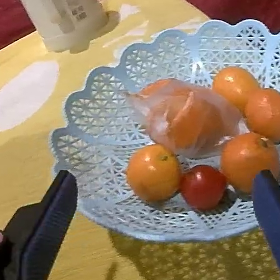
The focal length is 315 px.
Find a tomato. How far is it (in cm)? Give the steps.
Position in the image: (202, 186)
Endpoints: (184, 199), (224, 176)
Span in the image = √((224 − 184)² + (199 − 176)²) = 46 px
Actual span ≈ 3.0 cm
Depth = focal length × actual span / span in the image = 315 × 3.0 / 46 = 20.5 cm
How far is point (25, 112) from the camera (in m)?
0.389
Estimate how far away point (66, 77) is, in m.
0.417
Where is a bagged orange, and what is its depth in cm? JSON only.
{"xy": [191, 119], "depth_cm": 20.0}
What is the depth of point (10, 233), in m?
0.077
